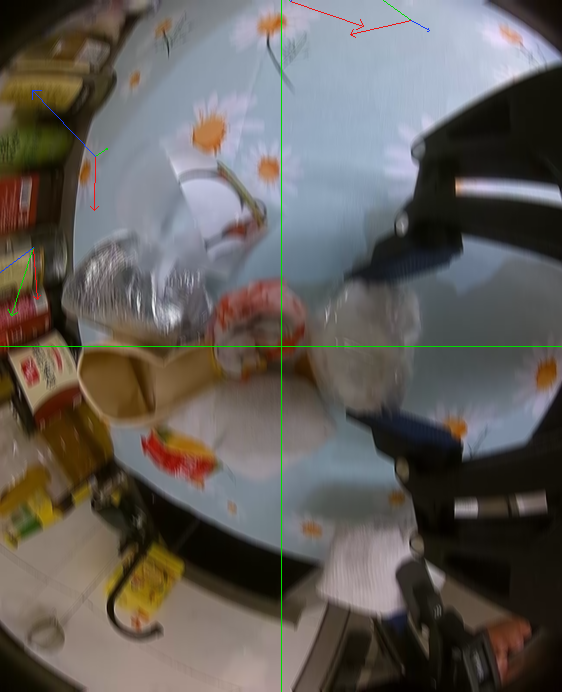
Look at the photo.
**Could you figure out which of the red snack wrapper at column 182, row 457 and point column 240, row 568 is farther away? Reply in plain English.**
Comparing the red snack wrapper at column 182, row 457 with point column 240, row 568, the object at greater depth is point column 240, row 568.

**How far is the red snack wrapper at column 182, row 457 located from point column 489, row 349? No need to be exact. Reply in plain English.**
As the crow flies, the red snack wrapper at column 182, row 457 to point column 489, row 349 is 20 cm.

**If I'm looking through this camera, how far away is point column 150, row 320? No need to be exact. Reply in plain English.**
Seen from the camera, point column 150, row 320 lies at a depth of 12 cm.

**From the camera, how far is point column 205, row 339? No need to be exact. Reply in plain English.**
From the viewpoint of this photo, point column 205, row 339 is 13 cm away.

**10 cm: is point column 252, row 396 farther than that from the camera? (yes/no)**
yes

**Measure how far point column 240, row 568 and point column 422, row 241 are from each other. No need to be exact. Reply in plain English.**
A straight line from point column 240, row 568 to point column 422, row 241 would be 76 cm long.

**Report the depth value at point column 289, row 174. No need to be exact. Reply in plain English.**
The distance from the camera to point column 289, row 174 is 12 cm.

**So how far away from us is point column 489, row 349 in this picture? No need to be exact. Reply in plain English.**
In camera coordinates, point column 489, row 349 has a depth of 12 cm.

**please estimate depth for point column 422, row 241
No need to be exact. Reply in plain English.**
The camera depth at point column 422, row 241 is 7 cm.

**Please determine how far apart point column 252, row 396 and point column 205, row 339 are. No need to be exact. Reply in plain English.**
The real-world distance between point column 252, row 396 and point column 205, row 339 is approximately 4 cm.

